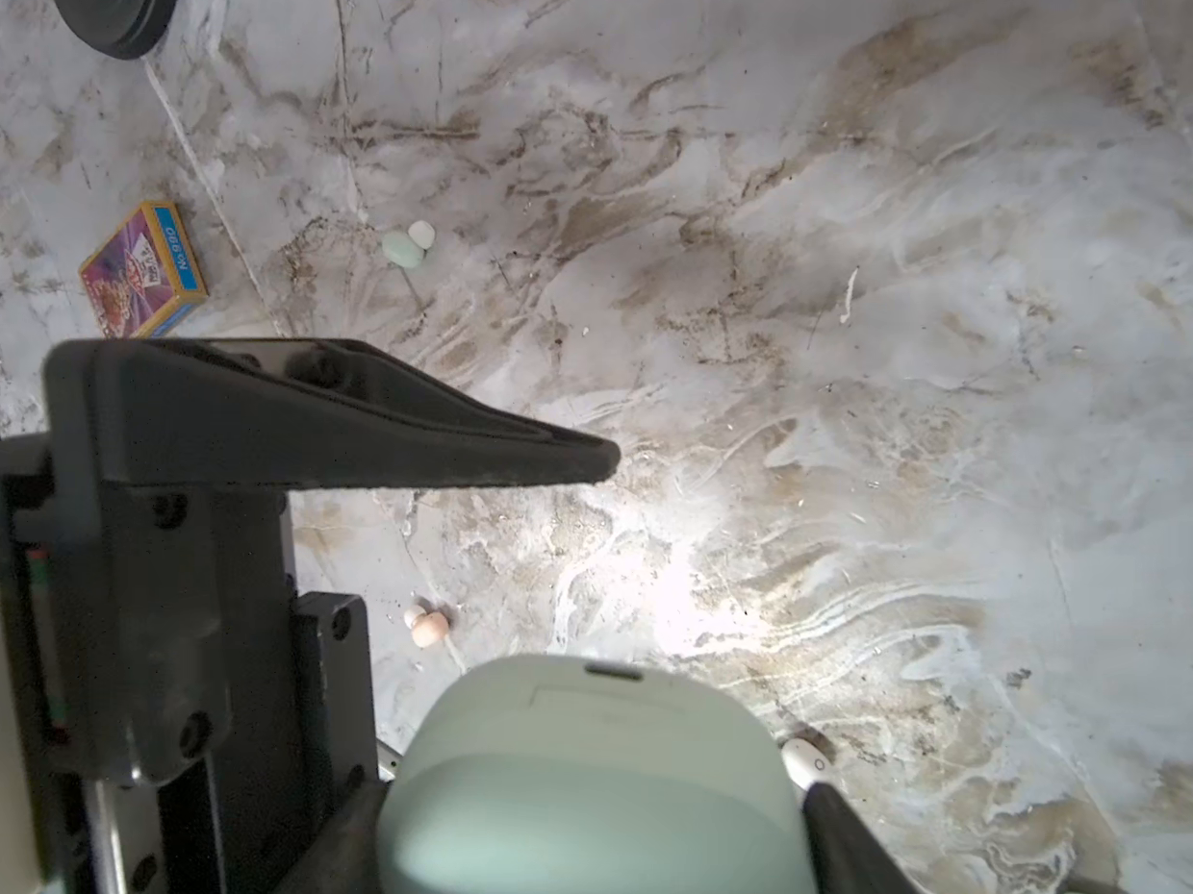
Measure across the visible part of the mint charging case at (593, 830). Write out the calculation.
Physical span ~ 5.7 cm
Endpoints: (390, 791), (814, 874)
Span in pixels = sqrt((814 - 390)**2 + (874 - 791)**2) = 432 px
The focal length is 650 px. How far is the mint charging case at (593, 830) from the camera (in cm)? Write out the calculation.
Depth = focal length * physical span / span in pixels = 650 * 5.7 / 432 = 8.6 cm
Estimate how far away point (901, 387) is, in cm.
23.9
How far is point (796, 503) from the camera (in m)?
0.263
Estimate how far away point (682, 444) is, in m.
0.280
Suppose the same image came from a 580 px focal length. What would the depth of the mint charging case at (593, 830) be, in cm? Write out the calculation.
Depth = focal length * physical span / span in pixels = 580 * 5.7 / 432 = 7.7 cm
